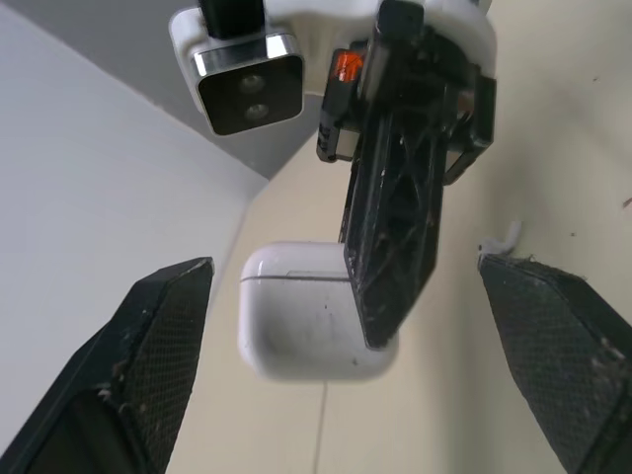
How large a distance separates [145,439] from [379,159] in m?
0.09

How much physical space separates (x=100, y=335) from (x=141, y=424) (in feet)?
0.05

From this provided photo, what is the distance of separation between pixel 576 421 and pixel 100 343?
3.19 inches

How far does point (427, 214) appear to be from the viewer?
0.355 feet

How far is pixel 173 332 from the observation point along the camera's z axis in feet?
0.24

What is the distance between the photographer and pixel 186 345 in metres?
0.08

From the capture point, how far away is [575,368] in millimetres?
65

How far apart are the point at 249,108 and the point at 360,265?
0.07 meters

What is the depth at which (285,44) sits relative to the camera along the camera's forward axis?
12.3cm

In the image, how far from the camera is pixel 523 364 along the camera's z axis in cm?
8.1

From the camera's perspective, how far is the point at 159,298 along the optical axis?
0.231 feet

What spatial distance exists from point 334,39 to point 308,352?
0.349 feet

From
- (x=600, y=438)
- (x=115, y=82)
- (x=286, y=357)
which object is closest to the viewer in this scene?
(x=600, y=438)

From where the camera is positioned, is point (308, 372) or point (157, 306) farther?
point (308, 372)

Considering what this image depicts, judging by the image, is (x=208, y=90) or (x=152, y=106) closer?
(x=208, y=90)

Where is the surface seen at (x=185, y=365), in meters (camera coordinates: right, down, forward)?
(-0.027, 0.026, 0.079)

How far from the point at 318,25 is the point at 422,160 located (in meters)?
0.06

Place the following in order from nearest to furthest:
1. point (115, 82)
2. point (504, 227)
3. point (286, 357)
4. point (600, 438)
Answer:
1. point (600, 438)
2. point (286, 357)
3. point (504, 227)
4. point (115, 82)

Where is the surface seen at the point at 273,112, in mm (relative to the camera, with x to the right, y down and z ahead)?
(-17, -47, 145)

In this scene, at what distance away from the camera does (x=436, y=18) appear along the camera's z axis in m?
0.12

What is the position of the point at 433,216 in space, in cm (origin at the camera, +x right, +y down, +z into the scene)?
(3.2, -0.6, 10.9)

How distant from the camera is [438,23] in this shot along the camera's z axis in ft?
0.40
